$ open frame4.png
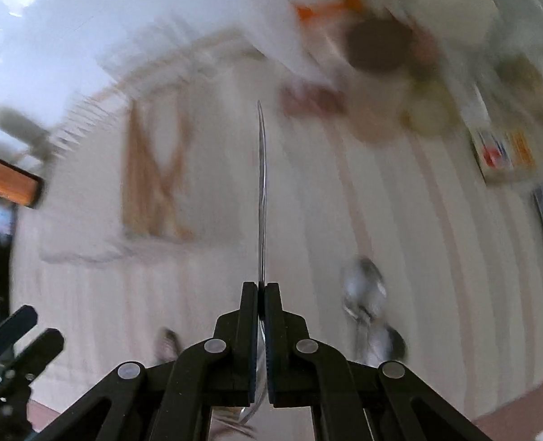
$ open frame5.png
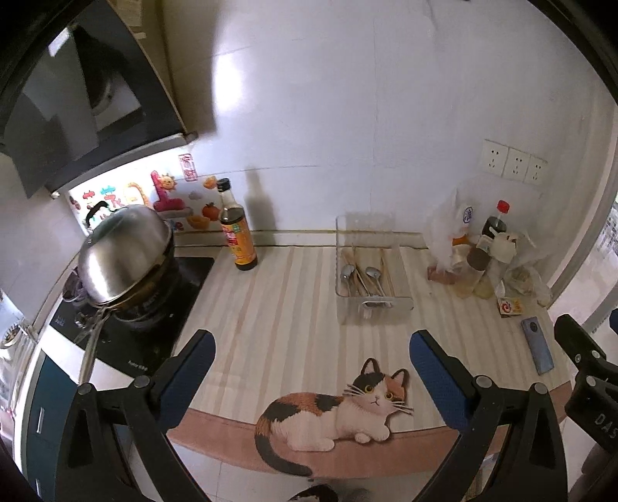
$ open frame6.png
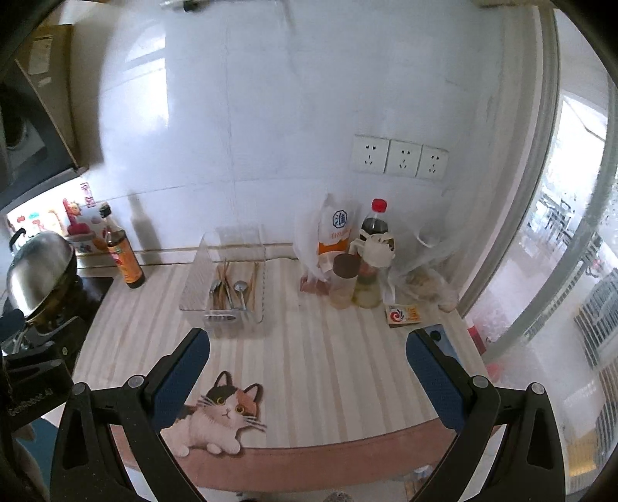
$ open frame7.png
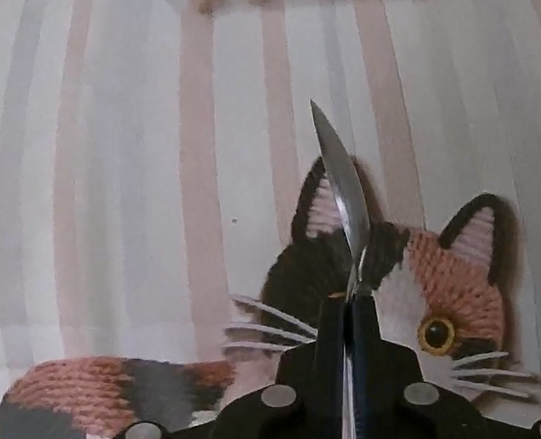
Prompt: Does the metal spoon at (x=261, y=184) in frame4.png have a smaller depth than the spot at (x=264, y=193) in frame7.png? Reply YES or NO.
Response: NO

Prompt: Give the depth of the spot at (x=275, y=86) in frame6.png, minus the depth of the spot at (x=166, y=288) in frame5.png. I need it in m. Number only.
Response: -0.116

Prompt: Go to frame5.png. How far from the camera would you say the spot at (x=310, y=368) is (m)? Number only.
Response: 0.410

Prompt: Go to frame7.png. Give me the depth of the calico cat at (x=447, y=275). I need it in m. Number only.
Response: 0.162

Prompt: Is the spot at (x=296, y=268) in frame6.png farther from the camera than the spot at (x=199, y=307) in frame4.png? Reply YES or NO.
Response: YES

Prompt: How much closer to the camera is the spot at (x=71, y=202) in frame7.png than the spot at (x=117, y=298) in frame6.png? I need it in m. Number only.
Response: 0.318

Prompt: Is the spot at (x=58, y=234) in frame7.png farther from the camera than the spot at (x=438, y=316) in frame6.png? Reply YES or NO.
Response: NO

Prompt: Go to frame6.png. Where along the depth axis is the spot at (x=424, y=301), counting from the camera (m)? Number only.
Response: 0.520

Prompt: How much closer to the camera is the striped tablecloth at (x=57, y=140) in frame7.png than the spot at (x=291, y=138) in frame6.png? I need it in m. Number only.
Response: 0.267

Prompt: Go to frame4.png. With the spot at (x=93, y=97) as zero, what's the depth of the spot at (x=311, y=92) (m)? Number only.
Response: -0.073

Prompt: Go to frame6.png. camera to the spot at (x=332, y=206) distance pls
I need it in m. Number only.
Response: 0.555

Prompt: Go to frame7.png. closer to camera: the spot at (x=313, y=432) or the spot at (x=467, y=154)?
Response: spot at (x=313, y=432)

